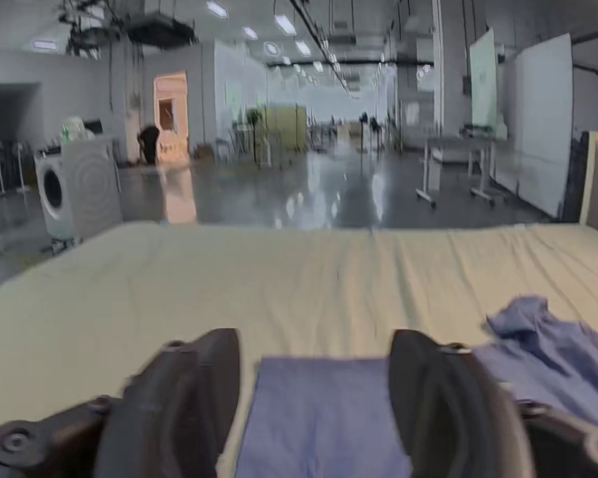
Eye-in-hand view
<question>Which object has the greater depth, the spot at (88, 315) or the spot at (224, 71)?
1: the spot at (88, 315)
2: the spot at (224, 71)</question>
<answer>2</answer>
<question>How far does the spot at (420, 115) lie from the point of view of this shot?
1: 298 centimeters
2: 624 centimeters</question>
<answer>2</answer>
<question>Which of these is closer to the viewer: the spot at (529, 89) or the spot at (167, 136)?
1: the spot at (167, 136)
2: the spot at (529, 89)</question>
<answer>2</answer>
